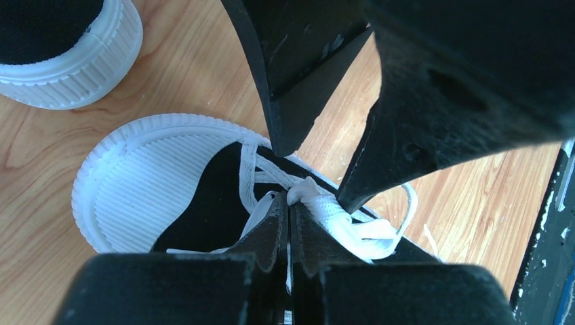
Q: please estimate depth for point (344, 248)
A: 83mm
B: 152mm
C: 25mm
D: 46mm
A: A
Q: Guess how far point (399, 160) is from the lens.
A: 216mm
B: 41mm
C: 124mm
D: 72mm
A: D
Q: depth of point (325, 145)
A: 530mm
B: 331mm
C: 129mm
D: 206mm
A: D
Q: Compute the depth of point (264, 160) in camera coordinates.
A: 228mm
B: 149mm
C: 98mm
A: B
Q: the depth at point (491, 159)?
A: 809mm
B: 266mm
C: 464mm
A: B
